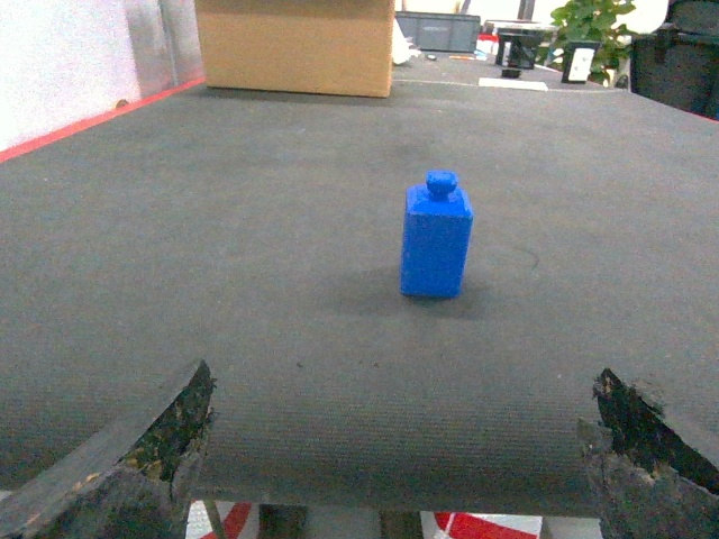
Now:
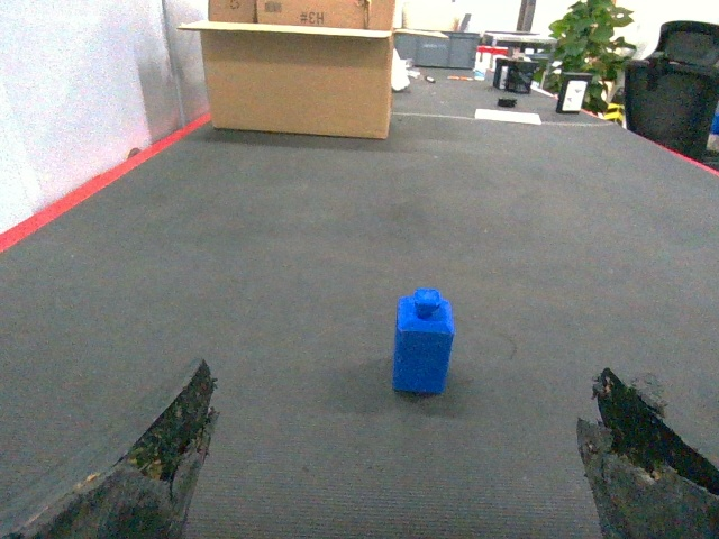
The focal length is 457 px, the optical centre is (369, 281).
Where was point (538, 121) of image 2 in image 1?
[545, 88]
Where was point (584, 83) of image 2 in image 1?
[591, 52]
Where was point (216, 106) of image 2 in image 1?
[209, 60]
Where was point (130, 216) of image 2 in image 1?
[113, 150]
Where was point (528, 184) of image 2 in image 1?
[538, 133]
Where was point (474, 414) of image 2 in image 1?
[495, 317]
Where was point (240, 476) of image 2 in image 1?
[222, 371]
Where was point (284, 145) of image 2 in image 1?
[281, 100]
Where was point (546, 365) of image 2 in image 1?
[573, 275]
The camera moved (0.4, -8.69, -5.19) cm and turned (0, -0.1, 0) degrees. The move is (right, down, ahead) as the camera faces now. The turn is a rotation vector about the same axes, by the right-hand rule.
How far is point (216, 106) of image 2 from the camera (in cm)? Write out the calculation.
Same point in image 1: (209, 60)
Lens distortion: small
With the camera's turn undone = (209, 60) rotated by (0, 0.1, 0) degrees = (210, 60)
Parallax in y = 60 - 106 = -46 px
Pixels from centre = 60 - 281 = -221 px
Depth = (focal length * move down - pixels from centre * move ahead) / parallax = (457 * (-8.69) - (-221) * (-5.19)) / (-46) = (-3971.33 - 1146.99) / (-46) = -5118.32 / (-46) = 111.3 cm
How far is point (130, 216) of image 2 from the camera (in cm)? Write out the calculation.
Same point in image 1: (113, 150)
Lens distortion: small
With the camera's turn undone = (113, 150) rotated by (0, 0.1, 0) degrees = (114, 150)
Parallax in y = 150 - 216 = -66 px
Pixels from centre = 150 - 281 = -131 px
Depth = (focal length * move down - pixels from centre * move ahead) / parallax = (457 * (-8.69) - (-131) * (-5.19)) / (-66) = (-3971.33 - 679.89) / (-66) = -4651.22 / (-66) = 70.5 cm
